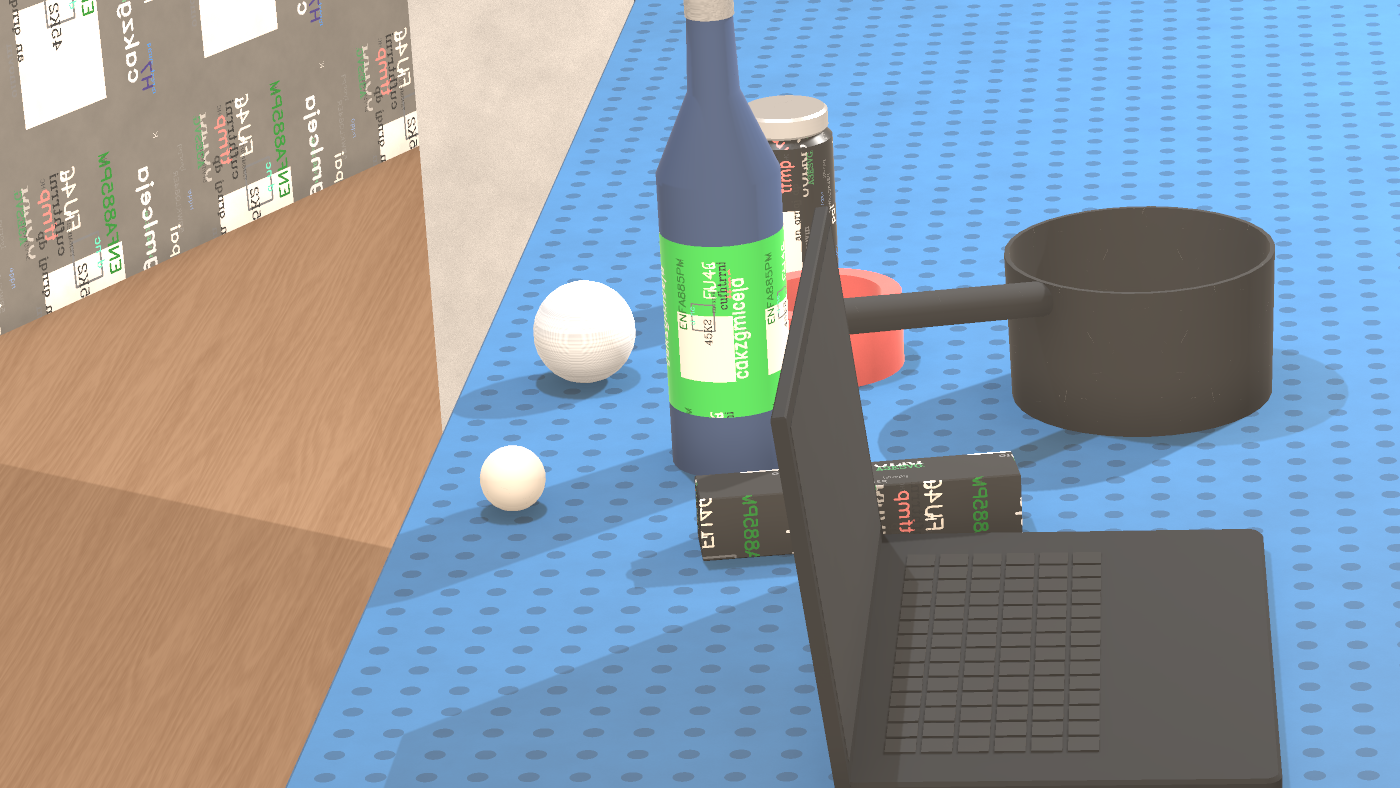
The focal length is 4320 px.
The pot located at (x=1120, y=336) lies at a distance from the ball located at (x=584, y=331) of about 1.2 feet.
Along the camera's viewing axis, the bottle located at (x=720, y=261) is 8.5 feet out.
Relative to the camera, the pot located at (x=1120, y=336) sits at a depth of 8.7 feet.
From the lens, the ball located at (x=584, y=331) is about 9.1 feet away.
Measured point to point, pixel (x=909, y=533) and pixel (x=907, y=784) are 1.1 feet apart.
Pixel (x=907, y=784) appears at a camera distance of 7.3 feet.
